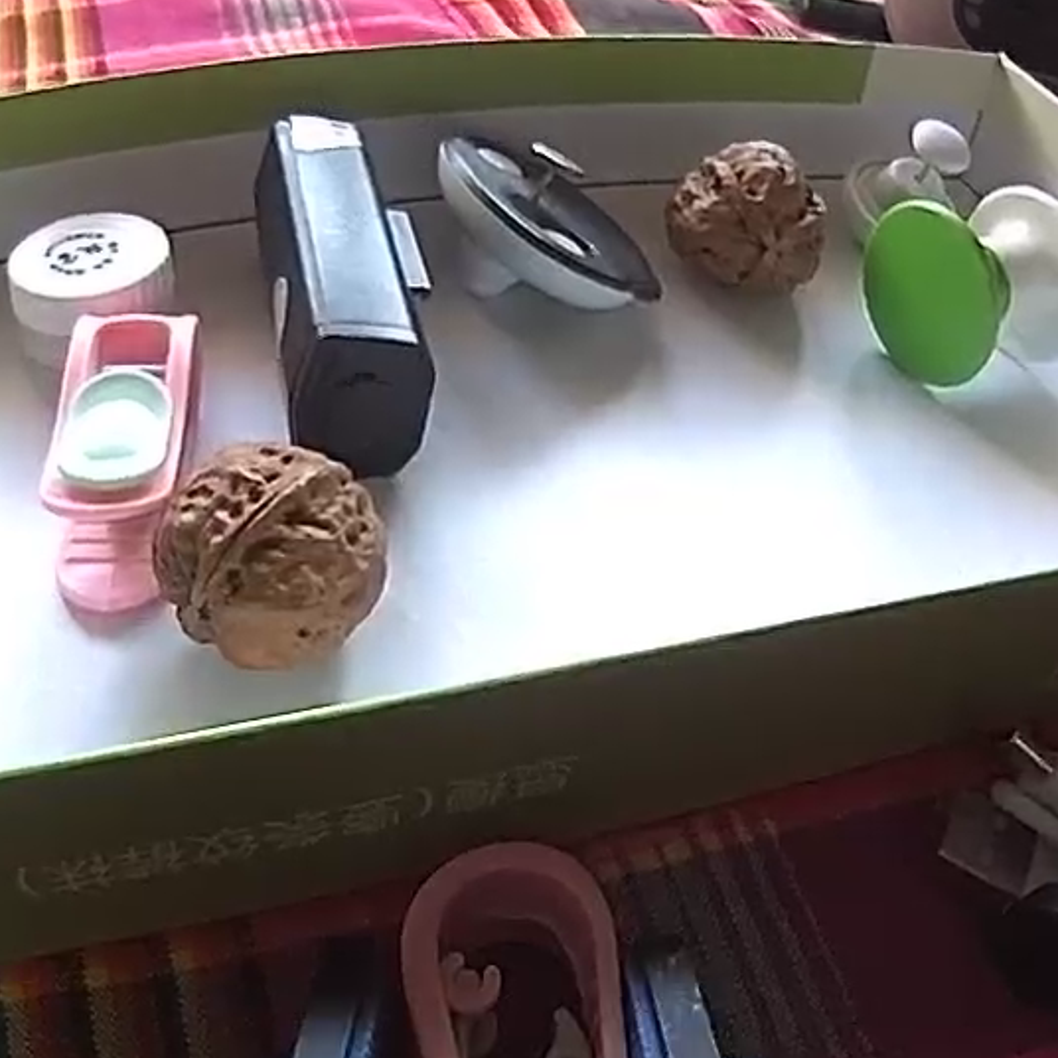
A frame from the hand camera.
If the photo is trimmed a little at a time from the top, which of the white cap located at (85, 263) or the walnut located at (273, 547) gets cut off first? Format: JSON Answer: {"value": "the white cap"}
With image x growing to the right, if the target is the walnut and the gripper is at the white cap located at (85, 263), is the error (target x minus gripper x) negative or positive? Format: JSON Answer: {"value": "positive"}
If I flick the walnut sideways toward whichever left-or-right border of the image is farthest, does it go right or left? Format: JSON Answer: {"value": "right"}
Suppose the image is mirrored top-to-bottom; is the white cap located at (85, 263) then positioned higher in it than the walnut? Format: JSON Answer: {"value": "no"}
